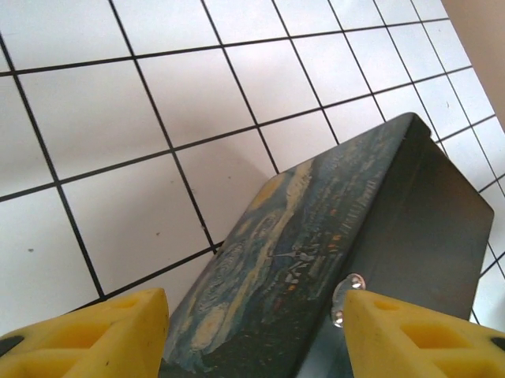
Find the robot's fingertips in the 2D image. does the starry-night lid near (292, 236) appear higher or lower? higher
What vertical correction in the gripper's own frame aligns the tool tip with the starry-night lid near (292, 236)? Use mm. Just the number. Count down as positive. 33
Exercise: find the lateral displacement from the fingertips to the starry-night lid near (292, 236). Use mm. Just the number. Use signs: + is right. 22
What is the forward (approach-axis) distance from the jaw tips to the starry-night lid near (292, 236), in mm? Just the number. 83
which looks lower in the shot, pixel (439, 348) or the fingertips pixel (439, 348)
